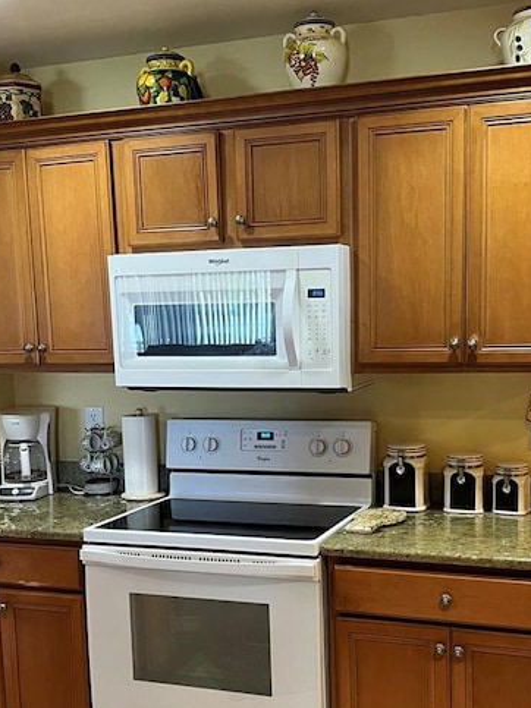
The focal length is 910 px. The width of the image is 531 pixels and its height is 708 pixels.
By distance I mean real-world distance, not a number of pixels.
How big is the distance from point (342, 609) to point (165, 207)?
1389mm

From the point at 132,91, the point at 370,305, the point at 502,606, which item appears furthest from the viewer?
the point at 132,91

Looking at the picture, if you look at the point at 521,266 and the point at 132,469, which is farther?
the point at 132,469

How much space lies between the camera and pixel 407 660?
2457mm

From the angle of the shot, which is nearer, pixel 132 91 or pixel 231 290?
pixel 231 290

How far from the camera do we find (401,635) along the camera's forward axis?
2.46 m

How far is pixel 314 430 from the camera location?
303 cm

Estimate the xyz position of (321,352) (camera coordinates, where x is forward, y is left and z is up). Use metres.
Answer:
(2.73, -0.17, 0.00)

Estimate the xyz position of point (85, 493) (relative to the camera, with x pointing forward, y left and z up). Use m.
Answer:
(3.33, 0.66, -0.51)

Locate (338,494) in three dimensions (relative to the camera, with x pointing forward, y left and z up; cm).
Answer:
(298, -24, -47)

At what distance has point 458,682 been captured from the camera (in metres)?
2.40

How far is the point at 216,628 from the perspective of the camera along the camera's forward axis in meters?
2.64

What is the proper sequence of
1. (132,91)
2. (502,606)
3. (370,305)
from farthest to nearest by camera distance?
(132,91)
(370,305)
(502,606)

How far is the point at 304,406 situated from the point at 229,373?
407mm

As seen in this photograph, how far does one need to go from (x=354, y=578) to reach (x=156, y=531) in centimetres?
64

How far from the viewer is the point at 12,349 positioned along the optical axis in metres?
3.23

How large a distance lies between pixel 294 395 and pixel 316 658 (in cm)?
97

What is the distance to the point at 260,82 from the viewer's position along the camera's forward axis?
3168 mm

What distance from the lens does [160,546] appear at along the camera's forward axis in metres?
2.66

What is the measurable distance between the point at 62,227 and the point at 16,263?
0.71 feet

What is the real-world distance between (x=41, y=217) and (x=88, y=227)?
18 centimetres

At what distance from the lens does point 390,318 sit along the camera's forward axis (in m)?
2.76
